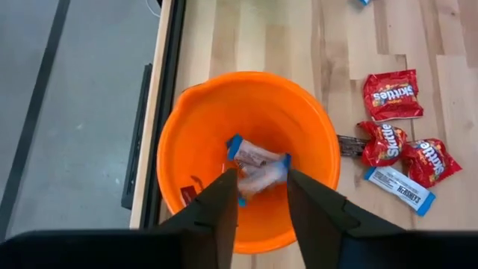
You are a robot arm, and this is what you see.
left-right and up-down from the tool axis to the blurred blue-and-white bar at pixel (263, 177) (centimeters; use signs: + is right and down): (2, 9)
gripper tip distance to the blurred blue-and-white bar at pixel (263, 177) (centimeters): 19
